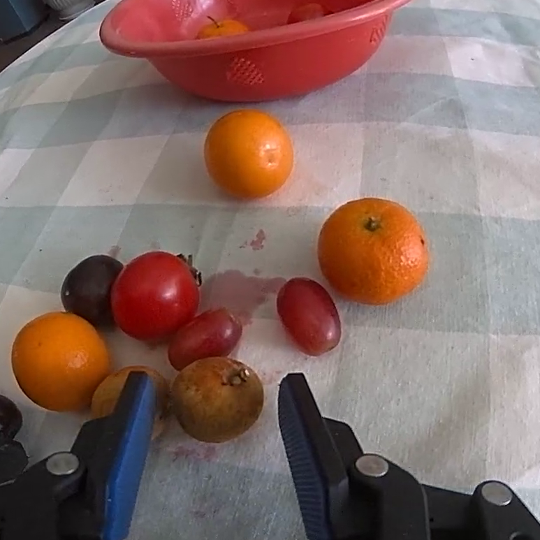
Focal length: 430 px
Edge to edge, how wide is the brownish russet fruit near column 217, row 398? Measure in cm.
2.8 cm wide.
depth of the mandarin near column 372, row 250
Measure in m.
About 0.127 m from the camera.
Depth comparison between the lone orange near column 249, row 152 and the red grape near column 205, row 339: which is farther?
The lone orange is deeper.
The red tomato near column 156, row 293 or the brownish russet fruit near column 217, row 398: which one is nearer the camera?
The brownish russet fruit, it seems.
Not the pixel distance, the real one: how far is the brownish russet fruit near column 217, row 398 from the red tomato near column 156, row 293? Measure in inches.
It's about 1.7 in.
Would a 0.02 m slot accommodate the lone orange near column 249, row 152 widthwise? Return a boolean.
False
